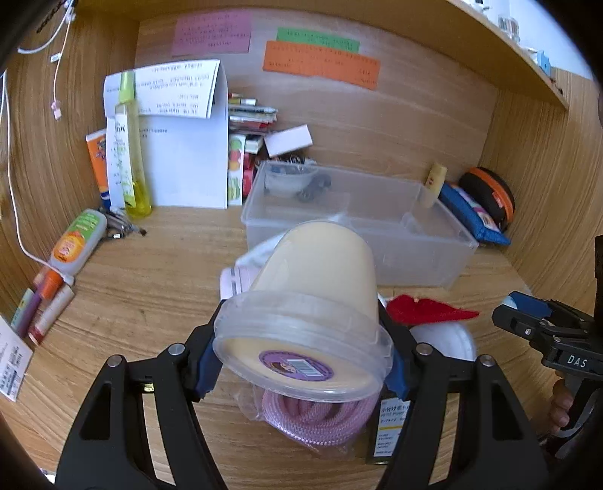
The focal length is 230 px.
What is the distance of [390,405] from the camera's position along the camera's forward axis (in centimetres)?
11.4

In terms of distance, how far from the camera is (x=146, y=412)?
0.106 metres

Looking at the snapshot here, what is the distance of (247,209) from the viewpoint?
203 millimetres

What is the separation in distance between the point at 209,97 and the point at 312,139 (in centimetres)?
23.9

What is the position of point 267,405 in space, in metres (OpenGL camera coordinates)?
(-0.022, -0.101, -0.118)

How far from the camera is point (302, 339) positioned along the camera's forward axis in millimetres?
61

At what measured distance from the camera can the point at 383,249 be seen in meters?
0.214

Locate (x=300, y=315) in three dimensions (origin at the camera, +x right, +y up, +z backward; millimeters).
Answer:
(0, -21, -65)

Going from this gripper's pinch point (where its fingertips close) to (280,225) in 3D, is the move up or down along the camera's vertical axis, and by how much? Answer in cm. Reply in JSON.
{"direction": "up", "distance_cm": 5.0}

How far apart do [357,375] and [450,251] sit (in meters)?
0.205

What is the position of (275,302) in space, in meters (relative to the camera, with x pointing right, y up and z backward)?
(-0.008, -0.018, -0.069)

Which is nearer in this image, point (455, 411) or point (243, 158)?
point (455, 411)

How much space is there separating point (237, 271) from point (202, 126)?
21.7 cm

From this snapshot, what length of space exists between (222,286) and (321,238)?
0.272 feet

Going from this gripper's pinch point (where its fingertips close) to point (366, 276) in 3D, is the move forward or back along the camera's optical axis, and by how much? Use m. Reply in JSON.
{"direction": "back", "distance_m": 0.035}

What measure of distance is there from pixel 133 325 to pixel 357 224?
0.319 meters

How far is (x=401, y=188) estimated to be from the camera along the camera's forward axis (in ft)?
1.103

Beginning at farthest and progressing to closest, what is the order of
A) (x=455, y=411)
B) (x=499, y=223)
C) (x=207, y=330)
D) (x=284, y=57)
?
(x=499, y=223)
(x=284, y=57)
(x=455, y=411)
(x=207, y=330)

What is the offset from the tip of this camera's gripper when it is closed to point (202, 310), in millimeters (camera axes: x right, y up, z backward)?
(-90, -26, -62)

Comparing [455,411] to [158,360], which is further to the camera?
[455,411]

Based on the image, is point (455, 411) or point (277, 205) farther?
point (277, 205)

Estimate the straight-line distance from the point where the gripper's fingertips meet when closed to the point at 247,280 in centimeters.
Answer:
4.4

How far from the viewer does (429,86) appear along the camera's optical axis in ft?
1.089

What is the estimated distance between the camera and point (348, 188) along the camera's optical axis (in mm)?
338

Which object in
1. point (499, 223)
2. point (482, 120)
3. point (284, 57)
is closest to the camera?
point (284, 57)

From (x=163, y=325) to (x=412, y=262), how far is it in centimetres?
25.3

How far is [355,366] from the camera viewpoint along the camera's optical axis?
68 mm
